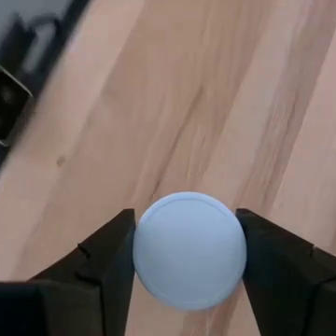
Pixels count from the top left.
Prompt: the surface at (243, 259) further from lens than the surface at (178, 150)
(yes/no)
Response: no

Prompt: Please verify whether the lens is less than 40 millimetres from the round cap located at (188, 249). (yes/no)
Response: no

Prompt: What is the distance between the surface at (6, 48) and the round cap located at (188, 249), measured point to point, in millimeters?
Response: 187

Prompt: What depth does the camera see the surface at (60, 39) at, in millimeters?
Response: 239

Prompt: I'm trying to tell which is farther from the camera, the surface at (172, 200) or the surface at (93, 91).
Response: surface at (93, 91)

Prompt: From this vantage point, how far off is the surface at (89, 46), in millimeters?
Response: 237

